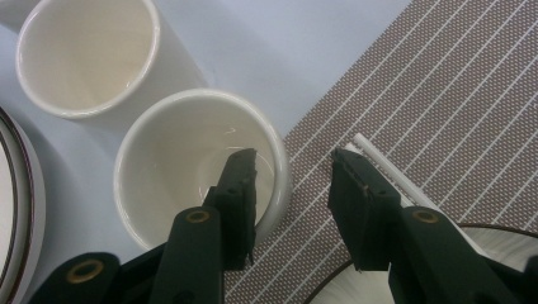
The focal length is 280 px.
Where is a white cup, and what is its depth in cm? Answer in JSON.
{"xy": [202, 123], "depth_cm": 11.6}
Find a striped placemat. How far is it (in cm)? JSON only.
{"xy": [435, 93], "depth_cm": 16.0}
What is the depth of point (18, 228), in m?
0.132
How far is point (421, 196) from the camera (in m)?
0.148
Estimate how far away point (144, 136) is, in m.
0.103
